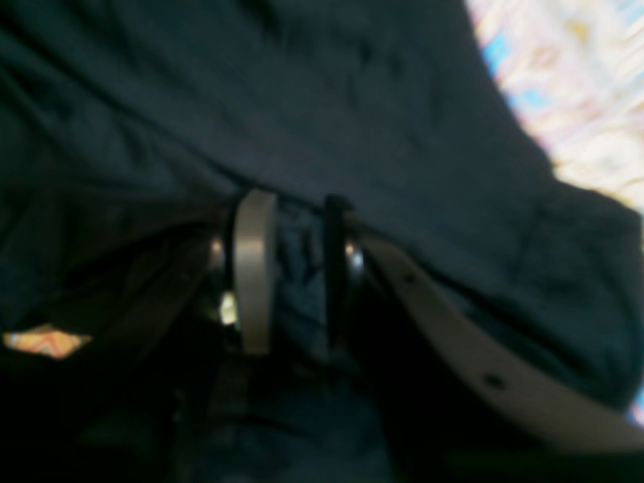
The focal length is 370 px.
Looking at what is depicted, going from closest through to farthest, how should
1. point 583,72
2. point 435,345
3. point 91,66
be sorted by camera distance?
point 435,345 < point 91,66 < point 583,72

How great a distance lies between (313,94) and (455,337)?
11.9cm

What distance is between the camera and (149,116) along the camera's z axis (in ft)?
0.466

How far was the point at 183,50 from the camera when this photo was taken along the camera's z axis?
0.477 feet

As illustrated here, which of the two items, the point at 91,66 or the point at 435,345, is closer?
the point at 435,345

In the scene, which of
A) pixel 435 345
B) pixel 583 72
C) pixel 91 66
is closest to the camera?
pixel 435 345

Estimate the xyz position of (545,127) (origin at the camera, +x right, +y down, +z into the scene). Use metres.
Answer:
(0.108, -0.056, 0.187)

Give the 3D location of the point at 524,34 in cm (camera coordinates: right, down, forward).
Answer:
(10.0, -10.3, 19.1)

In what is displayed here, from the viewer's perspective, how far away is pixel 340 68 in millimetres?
155

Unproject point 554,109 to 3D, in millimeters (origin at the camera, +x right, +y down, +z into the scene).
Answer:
(113, -64, 188)

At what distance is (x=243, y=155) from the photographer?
0.147 m

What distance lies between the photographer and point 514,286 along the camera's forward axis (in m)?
0.158

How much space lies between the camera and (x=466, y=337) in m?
0.068

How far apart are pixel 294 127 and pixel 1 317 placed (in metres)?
0.136

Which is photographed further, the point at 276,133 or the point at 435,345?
the point at 276,133

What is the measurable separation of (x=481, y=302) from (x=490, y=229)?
31 mm

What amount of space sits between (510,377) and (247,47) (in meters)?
0.148

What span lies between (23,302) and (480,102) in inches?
8.50

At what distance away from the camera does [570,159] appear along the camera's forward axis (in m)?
0.187

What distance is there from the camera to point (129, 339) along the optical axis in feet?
0.205

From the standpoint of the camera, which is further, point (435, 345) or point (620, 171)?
point (620, 171)

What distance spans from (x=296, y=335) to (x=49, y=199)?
4.38 inches

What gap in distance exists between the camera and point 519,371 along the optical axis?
0.202ft
